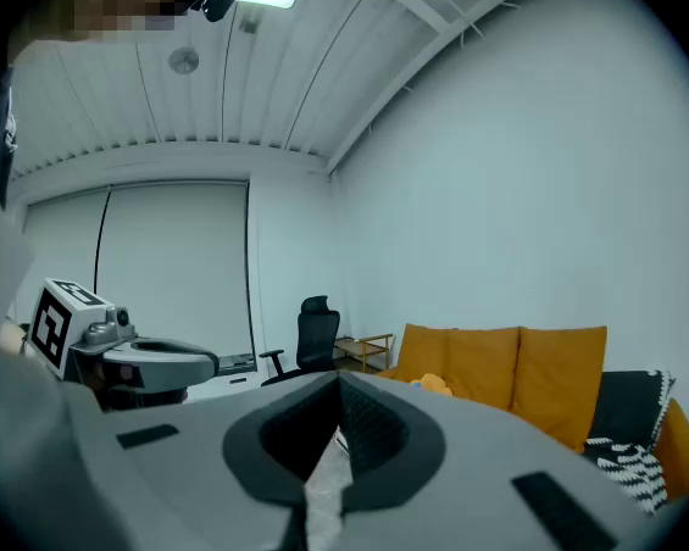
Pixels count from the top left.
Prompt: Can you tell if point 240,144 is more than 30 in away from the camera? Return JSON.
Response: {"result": true}

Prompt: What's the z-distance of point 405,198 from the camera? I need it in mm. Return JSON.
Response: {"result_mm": 1325}

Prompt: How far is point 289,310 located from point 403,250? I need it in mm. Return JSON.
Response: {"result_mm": 1178}

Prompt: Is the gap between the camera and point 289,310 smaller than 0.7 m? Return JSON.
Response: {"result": false}

